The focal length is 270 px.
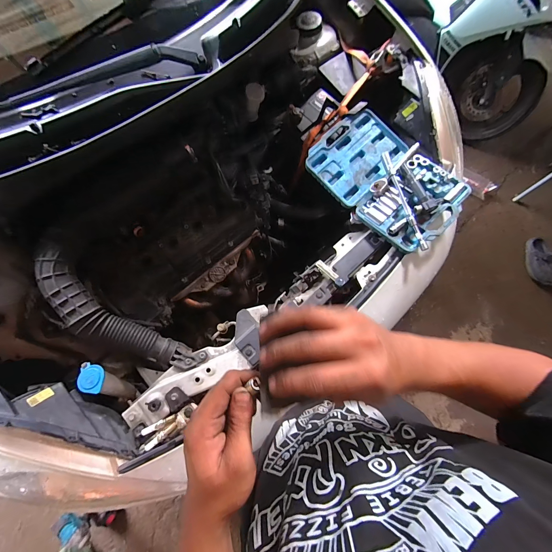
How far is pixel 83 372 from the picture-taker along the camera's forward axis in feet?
1.828

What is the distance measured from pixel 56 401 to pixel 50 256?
0.962 feet

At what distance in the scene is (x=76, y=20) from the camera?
0.595m

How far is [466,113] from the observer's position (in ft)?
5.505

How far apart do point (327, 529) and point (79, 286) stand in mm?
622

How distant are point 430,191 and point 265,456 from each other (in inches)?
27.24

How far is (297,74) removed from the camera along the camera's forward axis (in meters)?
0.766

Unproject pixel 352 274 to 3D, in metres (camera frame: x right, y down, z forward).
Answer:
(0.189, -0.002, 0.656)

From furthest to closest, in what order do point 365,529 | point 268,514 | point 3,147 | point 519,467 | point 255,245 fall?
point 255,245 → point 3,147 → point 268,514 → point 519,467 → point 365,529

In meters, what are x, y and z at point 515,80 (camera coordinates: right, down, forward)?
(1.268, -1.034, 1.413)

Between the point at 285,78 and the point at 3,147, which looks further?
the point at 285,78

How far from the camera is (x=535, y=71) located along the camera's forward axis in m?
1.371

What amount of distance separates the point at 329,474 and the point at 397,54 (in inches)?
41.51

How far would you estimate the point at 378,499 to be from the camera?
23.6cm

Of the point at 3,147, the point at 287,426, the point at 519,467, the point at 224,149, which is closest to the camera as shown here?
the point at 519,467

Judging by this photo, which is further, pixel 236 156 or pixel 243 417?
pixel 236 156

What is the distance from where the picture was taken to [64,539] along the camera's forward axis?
89.1 centimetres

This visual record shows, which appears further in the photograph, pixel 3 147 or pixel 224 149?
pixel 224 149

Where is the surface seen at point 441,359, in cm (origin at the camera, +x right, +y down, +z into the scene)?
(16.4, 8.3, 26.5)

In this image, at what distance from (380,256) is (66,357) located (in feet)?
2.802

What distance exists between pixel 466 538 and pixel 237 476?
164 millimetres

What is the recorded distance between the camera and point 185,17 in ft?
2.134

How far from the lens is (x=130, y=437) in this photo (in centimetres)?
53.4
